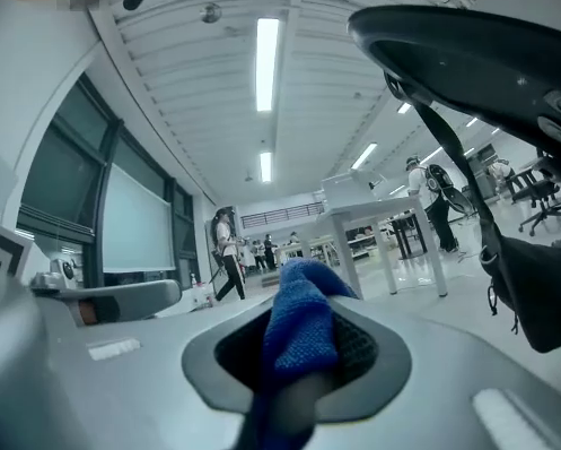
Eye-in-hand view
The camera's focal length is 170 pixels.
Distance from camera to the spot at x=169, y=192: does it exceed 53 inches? Yes
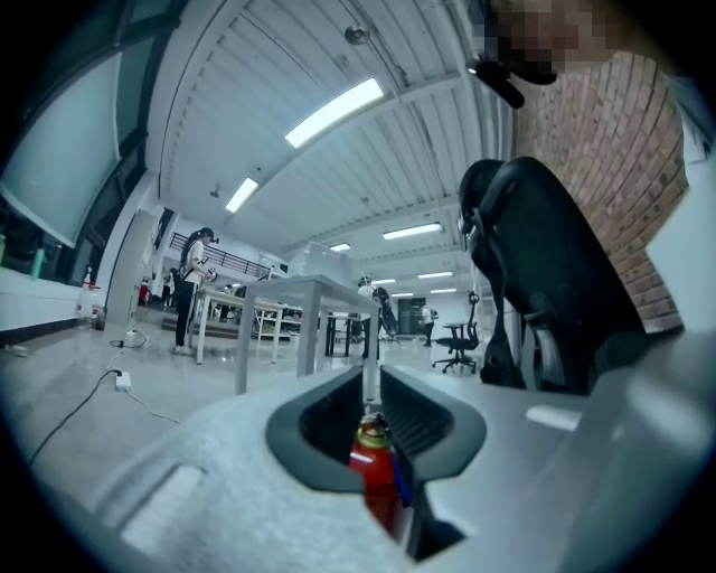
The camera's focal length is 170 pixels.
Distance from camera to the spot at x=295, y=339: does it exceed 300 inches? No
